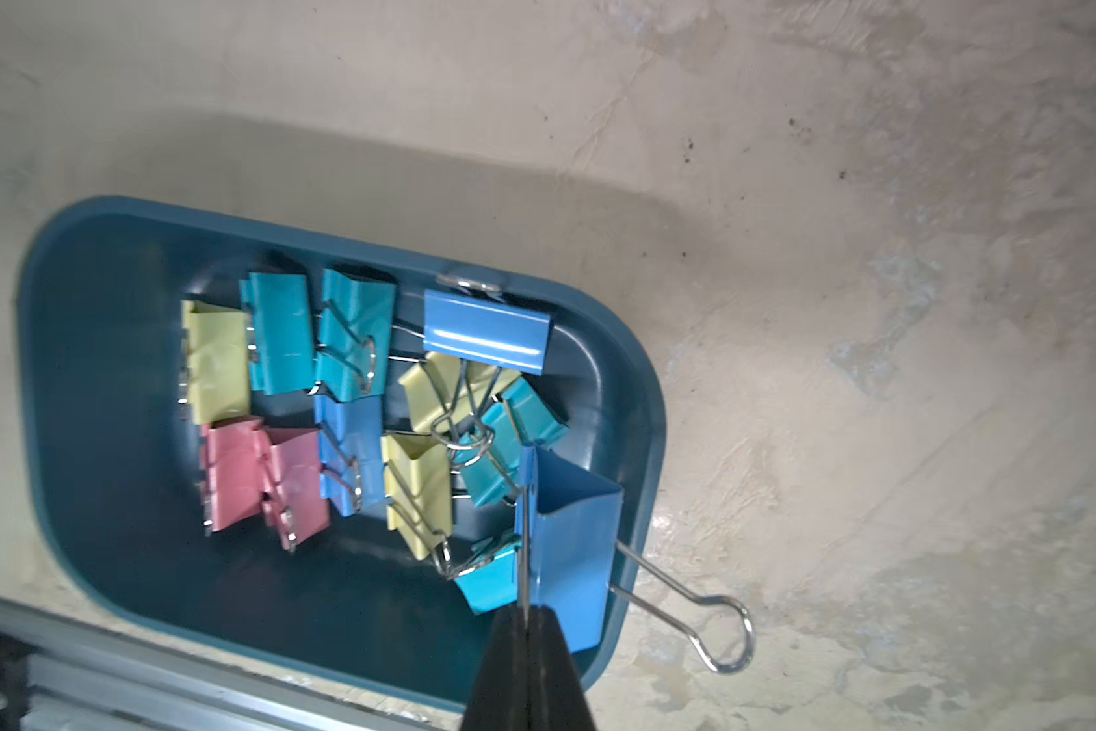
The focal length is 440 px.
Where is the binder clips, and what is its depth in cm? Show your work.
Position in the image: (348, 338)
Endpoints: (346, 402), (360, 280)
Span in pixels = sqrt((360 - 346)^2 + (402 - 280)^2) = 123 px
True span: about 5.2 cm
Distance from the camera = focal length * true span / span in pixels = 440 * 5.2 / 123 = 18.6 cm
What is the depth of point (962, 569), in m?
0.212
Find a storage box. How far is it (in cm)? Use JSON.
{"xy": [99, 418], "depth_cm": 19.7}
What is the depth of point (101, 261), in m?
0.177
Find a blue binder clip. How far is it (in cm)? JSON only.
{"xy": [574, 540], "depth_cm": 12.1}
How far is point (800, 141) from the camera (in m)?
0.185
